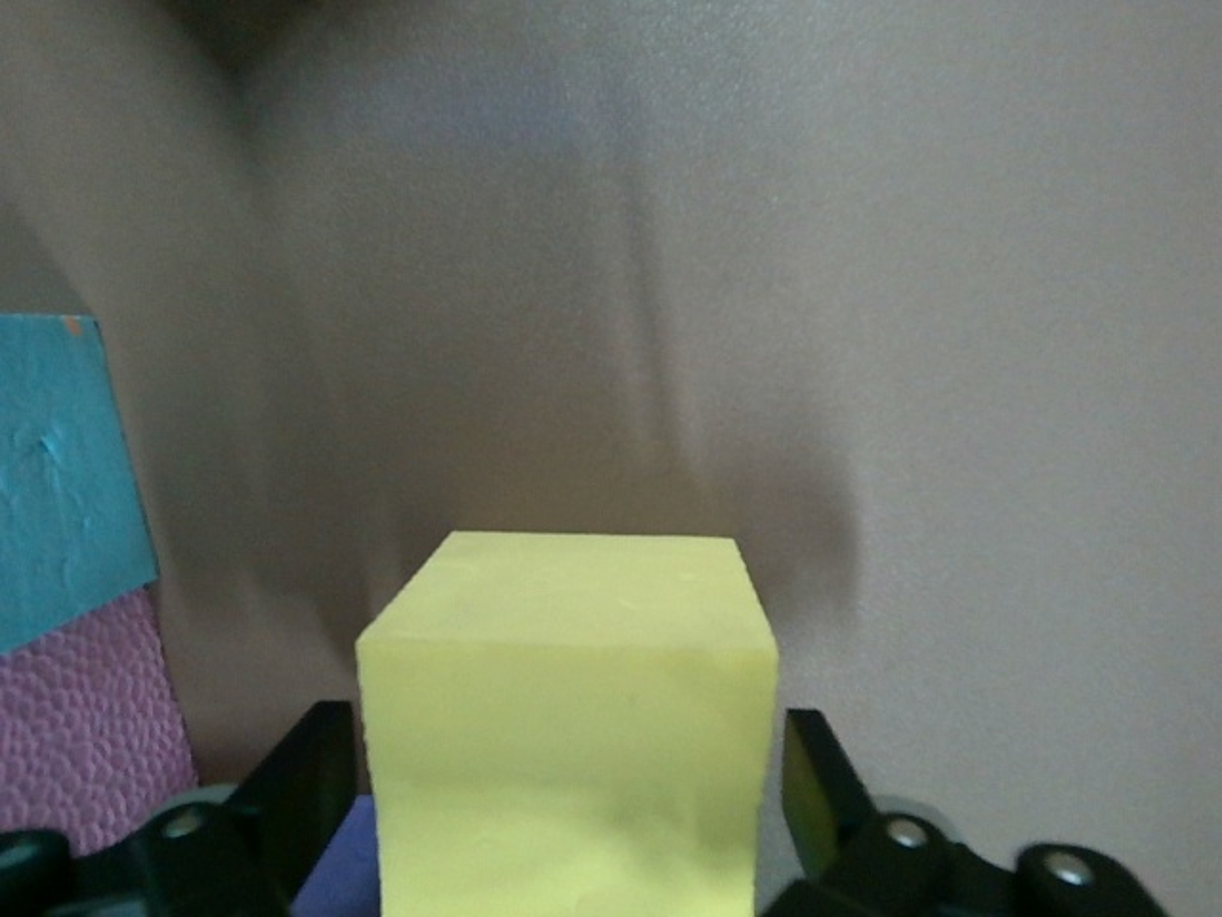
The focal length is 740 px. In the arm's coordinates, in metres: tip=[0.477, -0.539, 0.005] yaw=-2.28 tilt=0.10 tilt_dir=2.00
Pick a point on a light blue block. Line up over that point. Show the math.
Light blue block: pixel (73, 533)
Where the gripper would land: (570, 746)
Gap right in the picture: about -0.101 m
Gap up in the picture: about 0.052 m
Picture right, in the arm's axes = (cos(yaw), sin(yaw)) = (cos(-2.28), sin(-2.28)) = (-0.651, -0.759)
Picture up, in the arm's axes = (-sin(yaw), cos(yaw)) = (0.759, -0.651)
Move = gap right * picture right + gap up * picture up = -0.101 * (-0.651, -0.759) + 0.052 * (0.759, -0.651) = (0.105, 0.043) m
New position = tip + move = (0.477, -0.539) + (0.105, 0.043) = (0.582, -0.496) m
Distance to move = sqrt(0.105^2 + 0.043^2) = 0.113 m
Lined up to begin with (within 0.02 m)? 0.113 >= 0.02, so no
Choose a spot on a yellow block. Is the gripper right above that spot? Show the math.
Yellow block: pixel (569, 688)
Where the gripper would land: (570, 746)
Gap right in the picture: about 0.006 m
Gap up in the picture: about 0.039 m
Picture right, in the arm's axes = (cos(yaw), sin(yaw)) = (cos(-2.28), sin(-2.28)) = (-0.651, -0.759)
Picture up, in the arm's axes = (-sin(yaw), cos(yaw)) = (0.759, -0.651)
Move = gap right * picture right + gap up * picture up = 0.006 * (-0.651, -0.759) + 0.039 * (0.759, -0.651) = (0.026, -0.030) m
New position = tip + move = (0.477, -0.539) + (0.026, -0.030) = (0.503, -0.569) m
Distance to move = sqrt(0.026^2 + (-0.030)^2) = 0.040 m
Lined up (within 0.02 m)? 0.040 >= 0.02, so no
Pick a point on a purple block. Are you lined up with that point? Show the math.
Purple block: pixel (96, 755)
Where the gripper would land: (570, 746)
Gap right in the picture: about -0.100 m
Gap up in the picture: about 0.004 m
Picture right, in the arm's axes = (cos(yaw), sin(yaw)) = (cos(-2.28), sin(-2.28)) = (-0.651, -0.759)
Picture up, in the arm's axes = (-sin(yaw), cos(yaw)) = (0.759, -0.651)
Move = gap right * picture right + gap up * picture up = -0.100 * (-0.651, -0.759) + 0.004 * (0.759, -0.651) = (0.068, 0.073) m
New position = tip + move = (0.477, -0.539) + (0.068, 0.073) = (0.545, -0.466) m
Distance to move = sqrt(0.068^2 + 0.073^2) = 0.100 m
Lined up (within 0.02 m)? 0.100 >= 0.02, so no
